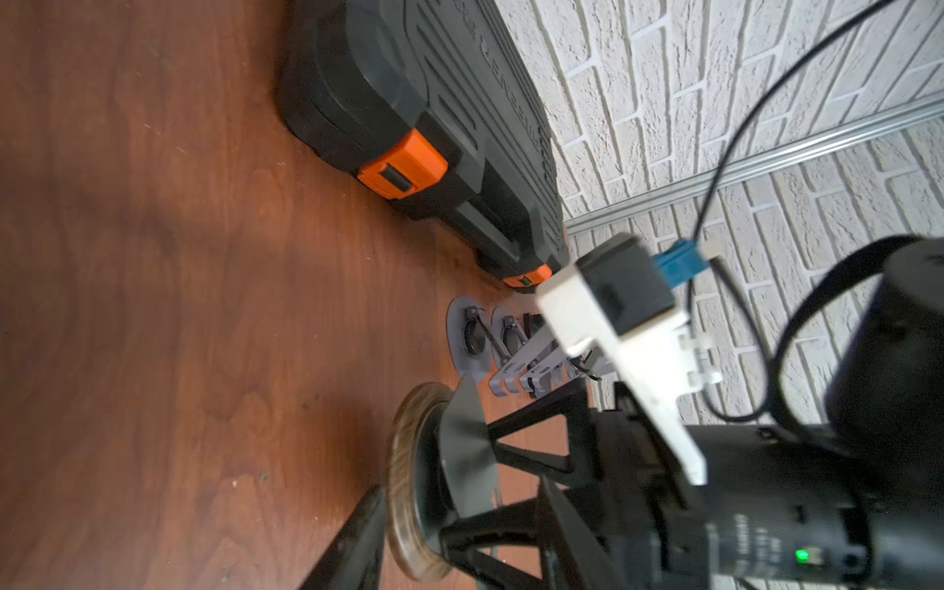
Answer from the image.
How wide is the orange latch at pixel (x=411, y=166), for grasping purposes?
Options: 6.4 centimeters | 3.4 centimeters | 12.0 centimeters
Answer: 3.4 centimeters
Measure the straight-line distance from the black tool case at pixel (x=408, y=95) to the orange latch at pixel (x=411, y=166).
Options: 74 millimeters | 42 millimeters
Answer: 42 millimeters
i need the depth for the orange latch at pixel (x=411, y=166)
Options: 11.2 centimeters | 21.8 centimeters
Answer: 21.8 centimeters
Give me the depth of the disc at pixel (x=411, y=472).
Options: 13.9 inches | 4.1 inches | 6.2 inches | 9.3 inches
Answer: 6.2 inches
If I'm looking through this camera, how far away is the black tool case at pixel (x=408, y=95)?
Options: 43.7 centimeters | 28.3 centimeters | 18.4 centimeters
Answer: 18.4 centimeters
